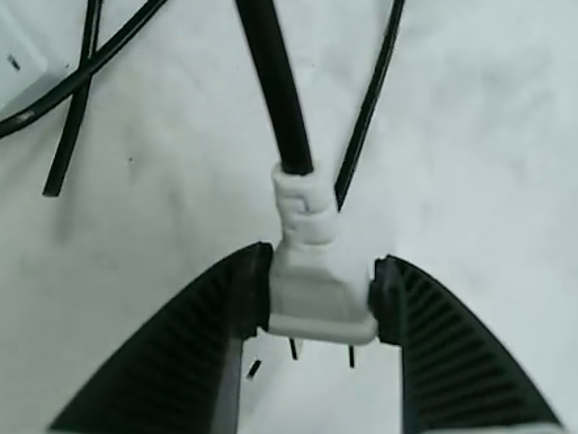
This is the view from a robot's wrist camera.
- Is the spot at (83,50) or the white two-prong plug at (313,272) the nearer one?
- the white two-prong plug at (313,272)
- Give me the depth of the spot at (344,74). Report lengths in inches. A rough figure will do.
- 8 inches
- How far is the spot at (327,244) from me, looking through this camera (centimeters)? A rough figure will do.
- 12 centimeters
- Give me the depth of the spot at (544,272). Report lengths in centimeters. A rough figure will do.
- 19 centimeters
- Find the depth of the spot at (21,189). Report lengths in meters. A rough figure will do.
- 0.23 meters
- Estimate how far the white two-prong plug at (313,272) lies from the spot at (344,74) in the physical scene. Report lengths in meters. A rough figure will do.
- 0.10 meters
